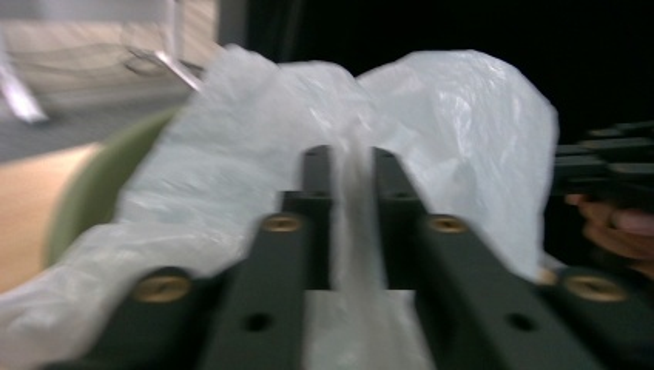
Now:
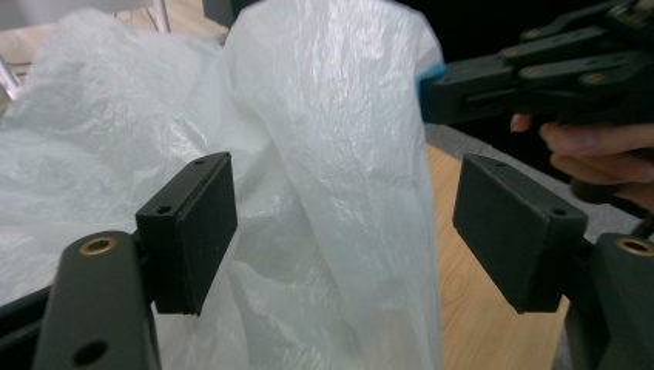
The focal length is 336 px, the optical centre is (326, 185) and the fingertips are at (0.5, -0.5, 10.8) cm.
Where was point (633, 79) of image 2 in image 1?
out of view
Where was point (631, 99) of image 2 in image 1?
out of view
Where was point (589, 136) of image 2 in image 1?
[648, 220]
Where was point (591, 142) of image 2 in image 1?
[648, 225]
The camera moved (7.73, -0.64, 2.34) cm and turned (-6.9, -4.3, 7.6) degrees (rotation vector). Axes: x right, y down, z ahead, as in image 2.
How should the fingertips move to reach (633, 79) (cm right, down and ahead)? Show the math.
In image 1: out of view, so can't triangulate
Depth by eye ≈ 14.7 cm
Right of the camera = (x - centre x) · depth / focal length = (633 - 326) · 14.7 / 336 = 13.4 cm
Down from the camera = (y - centre y) · depth / focal length = (79 - 185) · 14.7 / 336 = -4.6 cm
Offset = (right, down, depth) - fingertips = (13.4, -4.6, 14.7) - (0.5, -0.5, 10.8) = (12.9, -4.1, 3.9) cm
Would the fingertips close on that exact spot? no
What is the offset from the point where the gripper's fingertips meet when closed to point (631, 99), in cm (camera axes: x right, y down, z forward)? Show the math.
In image 1: out of view, so can't triangulate
Depth by eye ≈ 14.9 cm
Right of the camera ≈ 13.7 cm
Down from the camera ≈ -3.8 cm
Offset = (right, down, depth) - fingertips = (13.7, -3.8, 14.9) - (0.5, -0.5, 10.8) = (13.2, -3.3, 4.1) cm
Would the fingertips close on that exact spot? no
